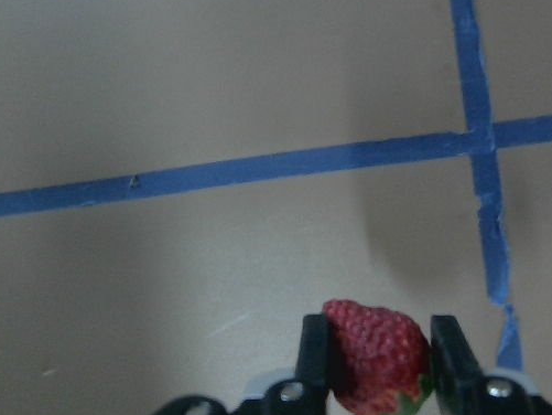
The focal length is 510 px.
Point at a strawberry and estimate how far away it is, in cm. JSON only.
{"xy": [378, 360], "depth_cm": 14.3}
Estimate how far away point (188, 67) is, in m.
0.202
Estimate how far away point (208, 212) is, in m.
0.204
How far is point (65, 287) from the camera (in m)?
0.212
